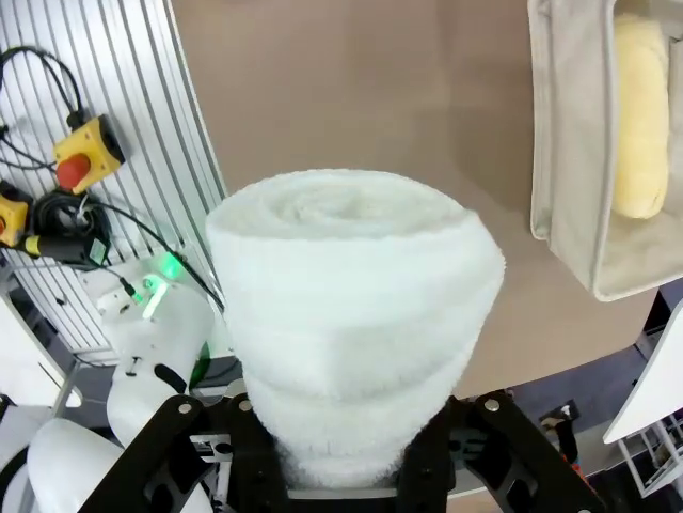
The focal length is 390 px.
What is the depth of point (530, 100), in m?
0.325
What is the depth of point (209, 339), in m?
0.615
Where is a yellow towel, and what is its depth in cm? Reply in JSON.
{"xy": [641, 50], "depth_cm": 25.9}
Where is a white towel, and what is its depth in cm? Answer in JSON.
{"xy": [361, 280], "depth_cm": 6.8}
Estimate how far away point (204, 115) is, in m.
0.319
